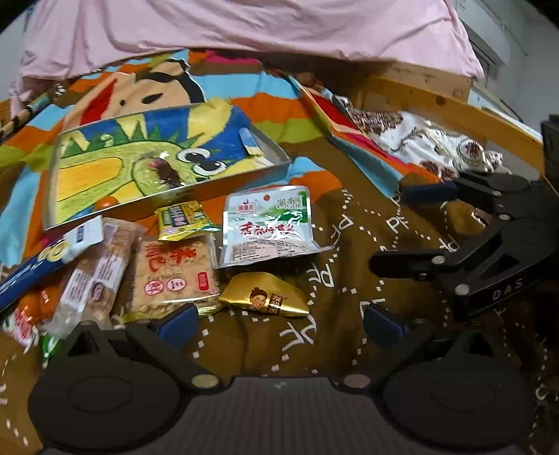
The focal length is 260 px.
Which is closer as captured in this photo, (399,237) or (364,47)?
(399,237)

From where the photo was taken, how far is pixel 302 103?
0.547m

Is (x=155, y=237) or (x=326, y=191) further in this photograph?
(x=326, y=191)

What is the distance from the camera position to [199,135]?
0.432 meters

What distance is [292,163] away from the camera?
40.9cm

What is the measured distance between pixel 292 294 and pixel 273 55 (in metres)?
0.727

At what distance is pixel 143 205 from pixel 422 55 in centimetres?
82.9

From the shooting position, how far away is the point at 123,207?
25.0 centimetres

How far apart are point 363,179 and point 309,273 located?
0.237 metres

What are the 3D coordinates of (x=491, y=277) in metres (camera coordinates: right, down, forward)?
(0.103, 0.017, 0.097)

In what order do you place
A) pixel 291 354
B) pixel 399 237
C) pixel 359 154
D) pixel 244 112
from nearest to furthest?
pixel 291 354, pixel 399 237, pixel 359 154, pixel 244 112

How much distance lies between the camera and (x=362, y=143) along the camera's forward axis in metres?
0.440

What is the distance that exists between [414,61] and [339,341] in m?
0.801

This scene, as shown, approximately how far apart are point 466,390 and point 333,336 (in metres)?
0.134

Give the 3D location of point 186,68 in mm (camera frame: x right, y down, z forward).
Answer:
(-227, -410, 478)

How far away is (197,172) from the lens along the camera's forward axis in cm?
36.3

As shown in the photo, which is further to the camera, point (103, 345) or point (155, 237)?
point (155, 237)

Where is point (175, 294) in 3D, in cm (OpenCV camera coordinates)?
(-8.0, 3.8, 18.0)

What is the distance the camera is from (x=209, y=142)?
1.387ft

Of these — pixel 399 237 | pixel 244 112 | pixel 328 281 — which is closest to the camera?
pixel 328 281

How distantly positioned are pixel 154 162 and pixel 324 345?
1.135ft

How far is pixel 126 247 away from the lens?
0.195 meters

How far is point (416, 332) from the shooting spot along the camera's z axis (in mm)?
81
